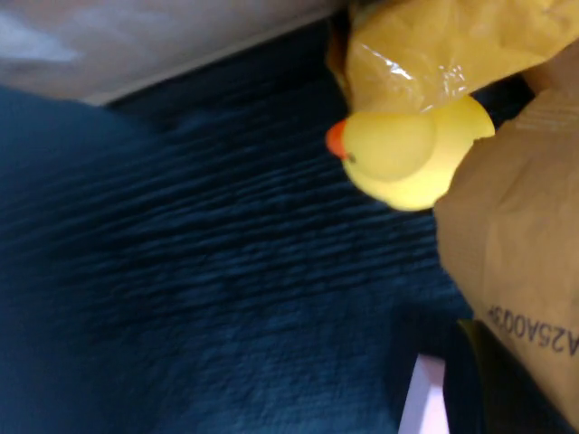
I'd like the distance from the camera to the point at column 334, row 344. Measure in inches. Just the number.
8.7
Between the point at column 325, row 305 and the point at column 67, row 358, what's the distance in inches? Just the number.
4.6
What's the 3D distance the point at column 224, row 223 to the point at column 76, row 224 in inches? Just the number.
2.6
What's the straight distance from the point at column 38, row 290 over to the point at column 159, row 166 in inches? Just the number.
3.1
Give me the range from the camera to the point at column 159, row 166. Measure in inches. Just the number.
9.1
